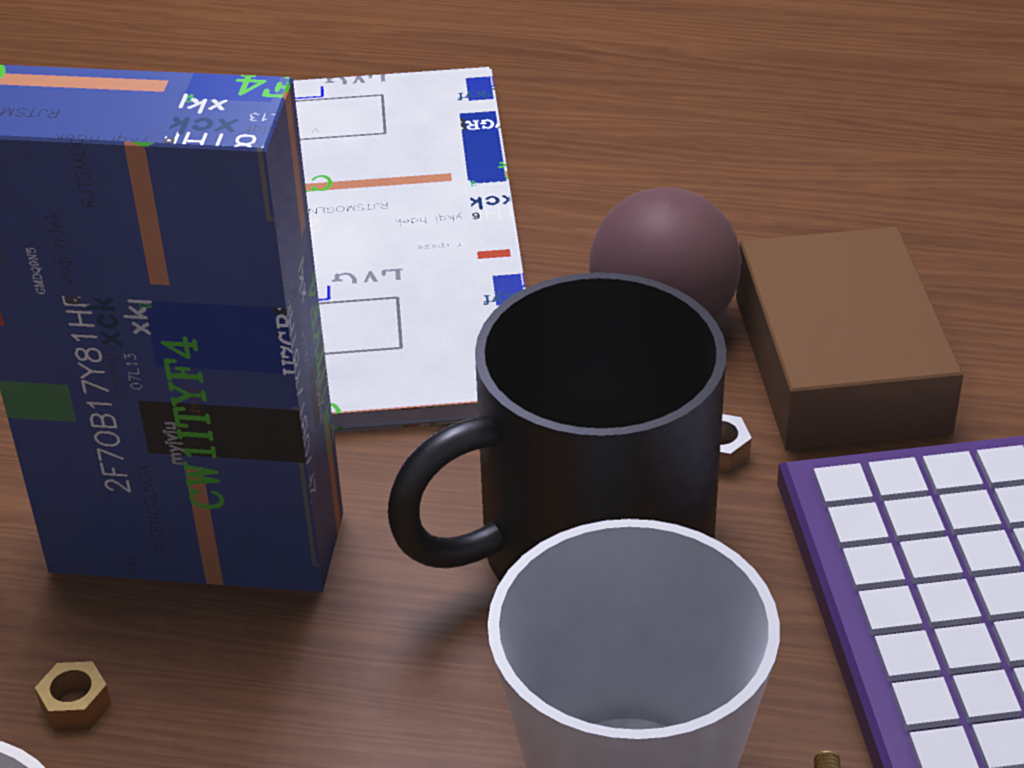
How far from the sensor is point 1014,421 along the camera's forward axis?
2.297 feet

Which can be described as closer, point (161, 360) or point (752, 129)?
point (161, 360)

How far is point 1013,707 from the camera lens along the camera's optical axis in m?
0.581

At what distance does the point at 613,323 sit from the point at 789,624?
0.374 ft

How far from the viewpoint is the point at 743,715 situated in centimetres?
51.7

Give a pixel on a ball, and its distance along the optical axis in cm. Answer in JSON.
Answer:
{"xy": [671, 245], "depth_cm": 70.0}

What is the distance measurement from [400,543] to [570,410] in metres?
0.092

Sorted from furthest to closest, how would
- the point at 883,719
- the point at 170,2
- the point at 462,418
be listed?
the point at 170,2
the point at 462,418
the point at 883,719

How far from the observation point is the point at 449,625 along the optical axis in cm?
63.3

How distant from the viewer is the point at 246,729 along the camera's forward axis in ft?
1.979

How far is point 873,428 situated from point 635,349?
0.323 ft

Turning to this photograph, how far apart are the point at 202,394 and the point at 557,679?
0.451 ft

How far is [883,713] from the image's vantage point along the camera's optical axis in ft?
1.916

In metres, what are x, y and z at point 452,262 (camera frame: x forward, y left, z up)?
(0.763, 0.023, 0.048)

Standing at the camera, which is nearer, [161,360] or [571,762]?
[571,762]

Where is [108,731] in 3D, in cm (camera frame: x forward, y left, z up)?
(60.4, 12.5, -10.8)

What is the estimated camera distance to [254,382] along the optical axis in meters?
0.586

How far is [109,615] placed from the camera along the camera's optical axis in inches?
25.21
